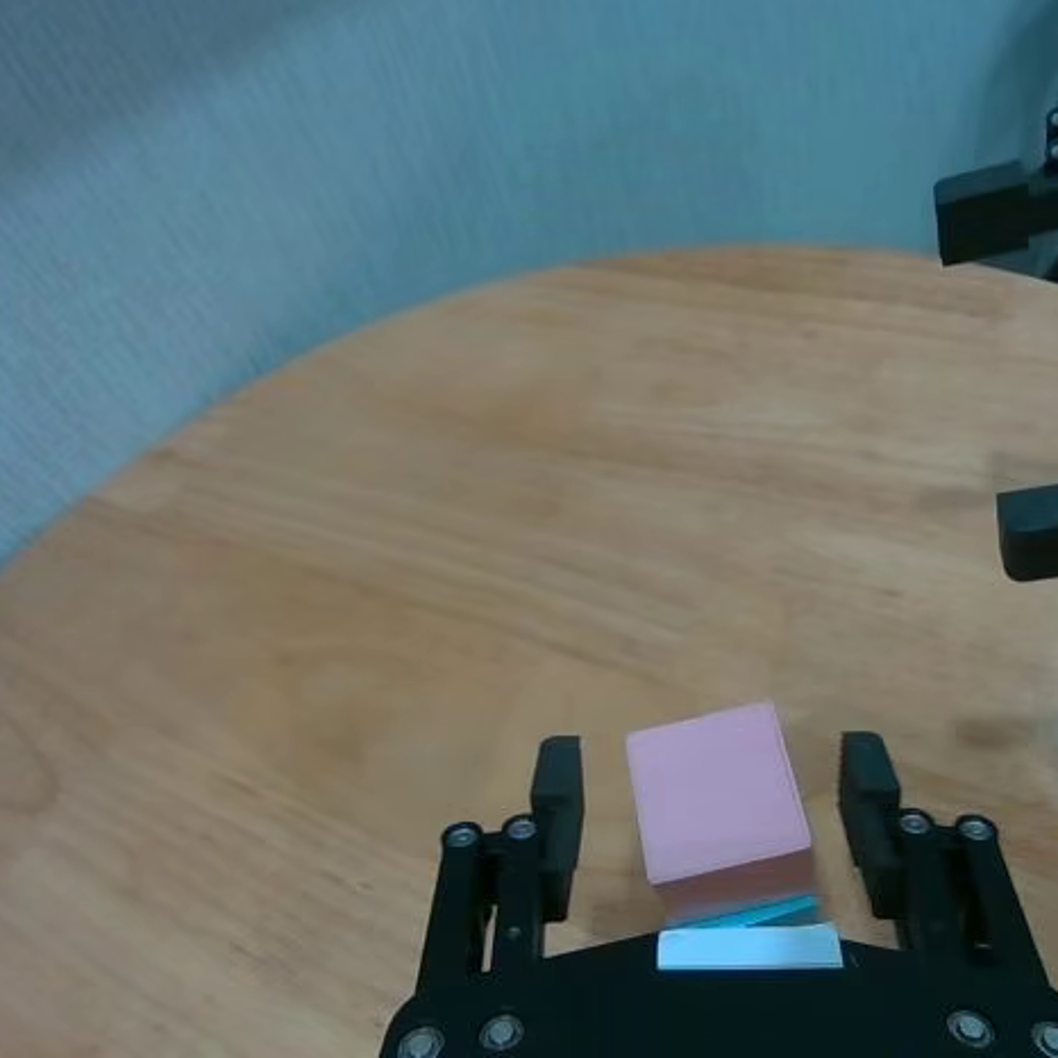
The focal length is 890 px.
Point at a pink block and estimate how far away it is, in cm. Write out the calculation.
Location: (718, 802)
Edge pixels: (700, 718), (740, 907)
Size in the image = √((740 - 700)² + (907 - 718)²) = 193 px
Actual size ≈ 3.5 cm
Depth = focal length × actual size / size in the image = 890 × 3.5 / 193 = 16.1 cm
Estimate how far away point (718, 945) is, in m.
0.113
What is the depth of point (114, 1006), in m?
0.250
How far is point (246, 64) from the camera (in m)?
0.371
